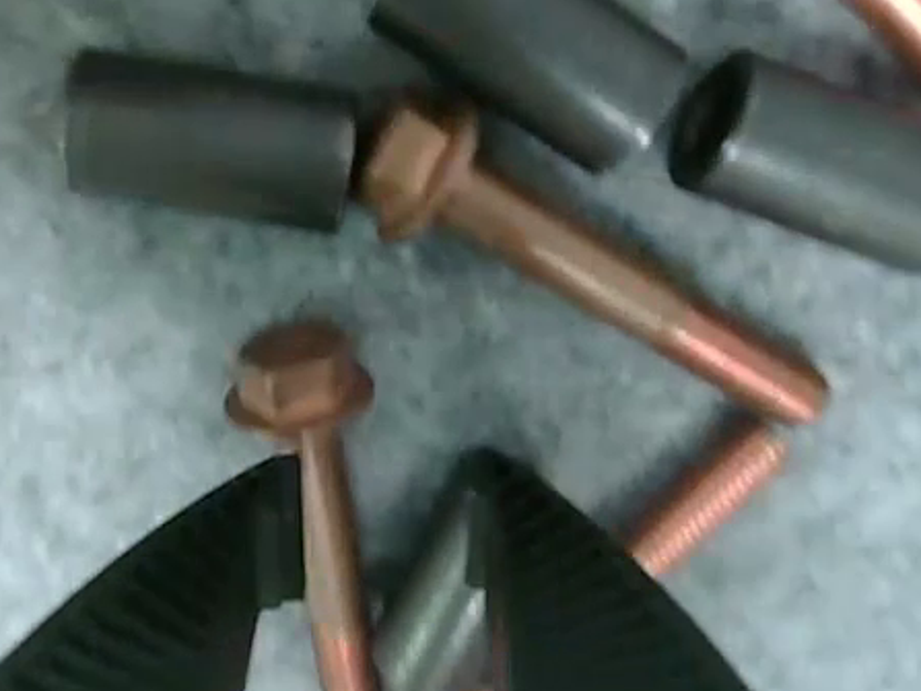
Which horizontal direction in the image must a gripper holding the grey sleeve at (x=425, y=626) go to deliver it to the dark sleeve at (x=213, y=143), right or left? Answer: left
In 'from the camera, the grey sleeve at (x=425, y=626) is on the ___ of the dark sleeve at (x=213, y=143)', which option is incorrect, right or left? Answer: left
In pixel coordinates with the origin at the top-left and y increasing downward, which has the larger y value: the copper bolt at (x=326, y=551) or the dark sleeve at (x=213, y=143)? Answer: the copper bolt
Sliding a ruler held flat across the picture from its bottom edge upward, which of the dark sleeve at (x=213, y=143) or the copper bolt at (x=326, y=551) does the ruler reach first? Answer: the copper bolt
